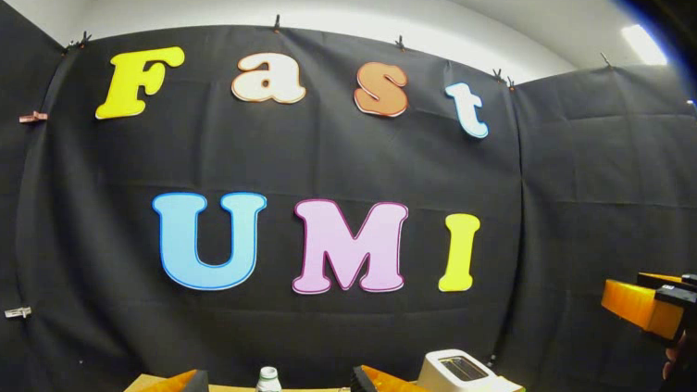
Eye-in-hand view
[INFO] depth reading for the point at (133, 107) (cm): 71.9
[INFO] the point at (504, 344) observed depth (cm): 97.5
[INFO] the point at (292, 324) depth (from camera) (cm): 78.4
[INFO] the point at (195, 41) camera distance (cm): 83.6
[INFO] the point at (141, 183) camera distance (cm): 70.5
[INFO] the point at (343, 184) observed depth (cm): 90.1
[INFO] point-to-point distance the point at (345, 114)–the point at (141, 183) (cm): 68.0
